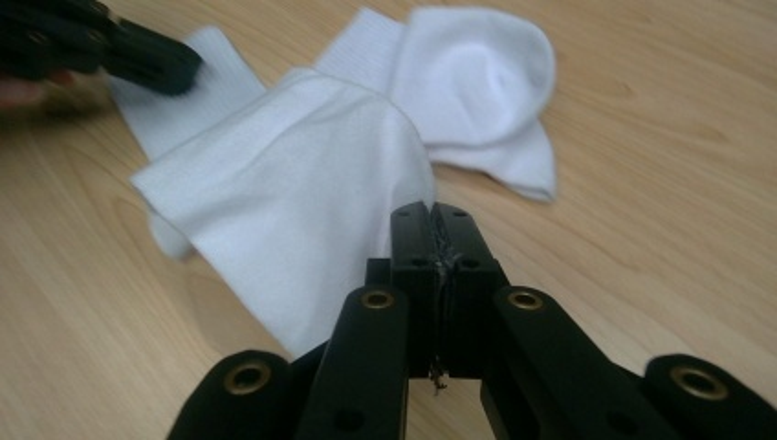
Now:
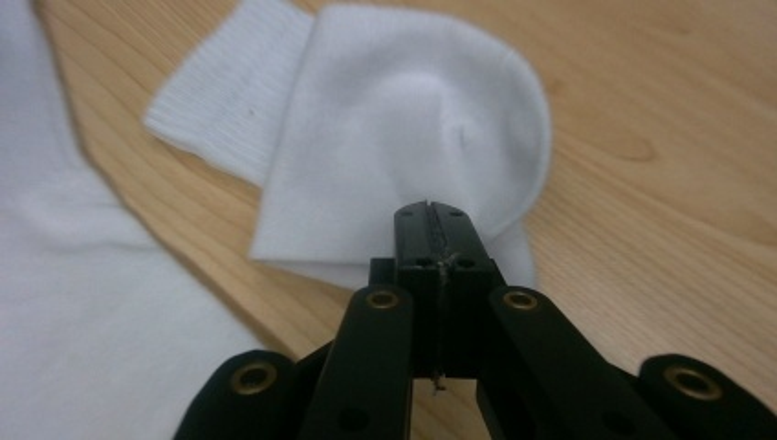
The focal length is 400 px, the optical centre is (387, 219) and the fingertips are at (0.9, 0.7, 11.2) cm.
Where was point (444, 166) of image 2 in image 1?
[490, 95]
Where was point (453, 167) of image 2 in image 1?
[496, 95]
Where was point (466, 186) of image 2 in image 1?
[504, 106]
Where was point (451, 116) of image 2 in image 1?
[493, 67]
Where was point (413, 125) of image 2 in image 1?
[469, 74]
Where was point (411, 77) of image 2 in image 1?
[466, 47]
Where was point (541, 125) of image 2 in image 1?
[549, 58]
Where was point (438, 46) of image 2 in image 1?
[483, 26]
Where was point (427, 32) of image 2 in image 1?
[477, 18]
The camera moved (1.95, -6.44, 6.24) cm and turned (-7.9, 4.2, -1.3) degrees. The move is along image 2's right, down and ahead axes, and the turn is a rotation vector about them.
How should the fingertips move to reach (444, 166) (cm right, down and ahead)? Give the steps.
In image 1: (490, 95)
Lens distortion: small
Corrected for the turn = (490, 95) rotated by (7.9, -4.2, 1.3) degrees = (467, 36)
Parallax in y = 36 - 166 = -130 px
Pixels from centre = 36 - 219 = -183 px
Depth = (focal length * move down - pixels from centre * move ahead) / parallax = (400 * (-6.44) - (-183) * 6.24) / (-130) = (-2576 - (-1141.92)) / (-130) = -1434.08 / (-130) = 11.0 cm
Right of the camera = (x - centre x) * depth / focal length = (444 - 387) * 11.0 / 400 = 1.6 cm
Down from the camera = (y - centre y) * depth / focal length = (166 - 219) * 11.0 / 400 = -1.5 cm
Offset = (right, down, depth) - fingertips = (1.6, -1.5, 11.0) - (0.9, 0.7, 11.2) = (0.7, -2.2, -0.2) cm
Between the fingers? no
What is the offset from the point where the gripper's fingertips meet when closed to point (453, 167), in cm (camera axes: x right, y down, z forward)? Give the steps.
In image 1: (496, 95)
Lens distortion: small
Corrected for the turn = (496, 95) rotated by (7.9, -4.2, 1.3) degrees = (473, 37)
Parallax in y = 37 - 167 = -130 px
Pixels from centre = 37 - 219 = -182 px
Depth = (focal length * move down - pixels from centre * move ahead) / parallax = (400 * (-6.44) - (-182) * 6.24) / (-130) = (-2576 - (-1135.68)) / (-130) = -1440.32 / (-130) = 11.1 cm
Right of the camera = (x - centre x) * depth / focal length = (453 - 387) * 11.1 / 400 = 1.8 cm
Down from the camera = (y - centre y) * depth / focal length = (167 - 219) * 11.1 / 400 = -1.4 cm
Offset = (right, down, depth) - fingertips = (1.8, -1.4, 11.1) - (0.9, 0.7, 11.2) = (0.9, -2.1, -0.1) cm
Between the fingers? no
